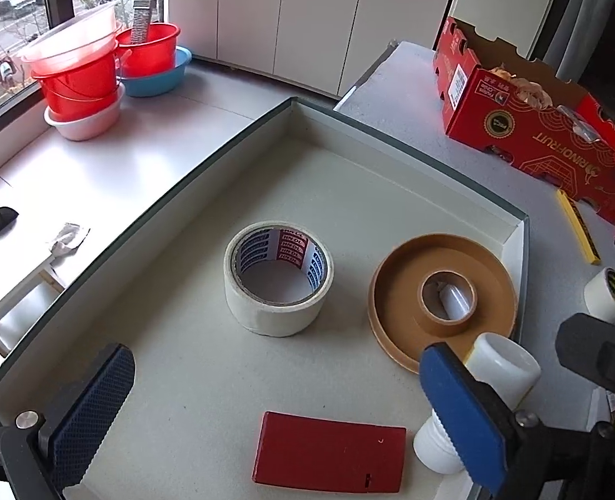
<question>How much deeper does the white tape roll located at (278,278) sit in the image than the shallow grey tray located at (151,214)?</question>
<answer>The additional distance from the camera to the white tape roll located at (278,278), beyond the shallow grey tray located at (151,214), is 25mm.</answer>
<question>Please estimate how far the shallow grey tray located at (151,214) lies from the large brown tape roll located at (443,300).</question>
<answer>Straight-line distance, the shallow grey tray located at (151,214) to the large brown tape roll located at (443,300): 162mm.</answer>
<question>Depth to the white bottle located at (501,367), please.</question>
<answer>The photo places the white bottle located at (501,367) at a depth of 109mm.</answer>
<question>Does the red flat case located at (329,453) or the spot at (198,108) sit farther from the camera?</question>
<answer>Of the two, the red flat case located at (329,453) and the spot at (198,108), the farther is the spot at (198,108).</answer>
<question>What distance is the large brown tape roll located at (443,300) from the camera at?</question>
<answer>The camera's distance to the large brown tape roll located at (443,300) comes out to 175mm.</answer>
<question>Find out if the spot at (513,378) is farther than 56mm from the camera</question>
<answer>yep</answer>
